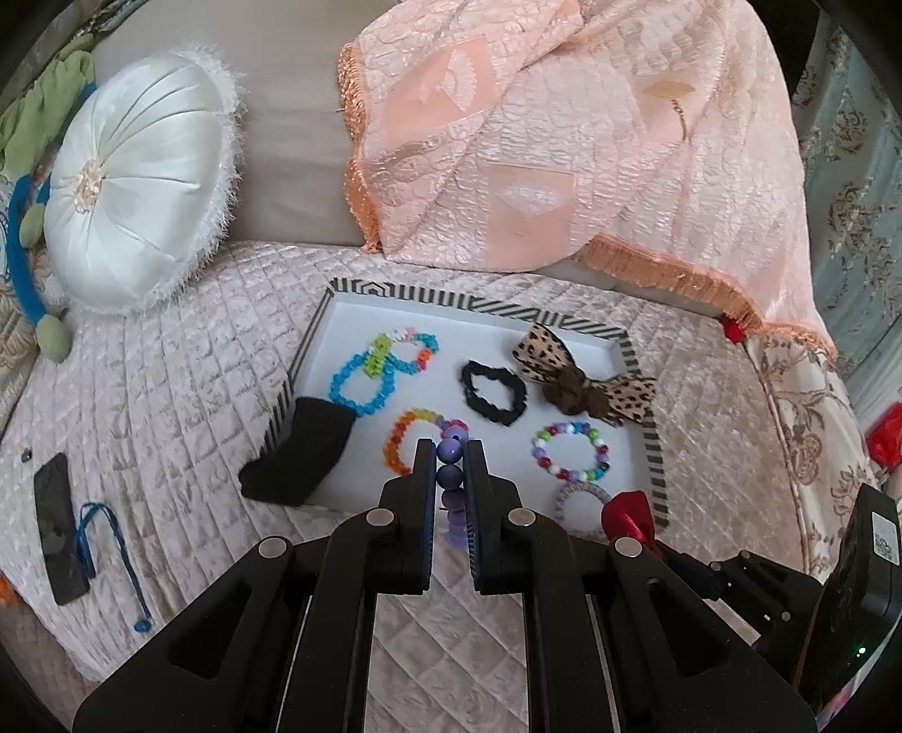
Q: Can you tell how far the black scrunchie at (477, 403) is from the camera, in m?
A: Somewhere near 0.307 m.
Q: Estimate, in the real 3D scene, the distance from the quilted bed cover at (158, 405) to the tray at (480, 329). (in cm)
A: Straight line: 35.2 cm.
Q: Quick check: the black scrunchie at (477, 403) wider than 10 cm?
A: no
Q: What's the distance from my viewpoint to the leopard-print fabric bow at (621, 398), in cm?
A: Close to 31.1 cm.
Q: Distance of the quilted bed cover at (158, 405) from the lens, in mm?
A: Its depth is about 259 mm.
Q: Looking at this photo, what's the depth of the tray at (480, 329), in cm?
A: 36.6 cm from the camera.
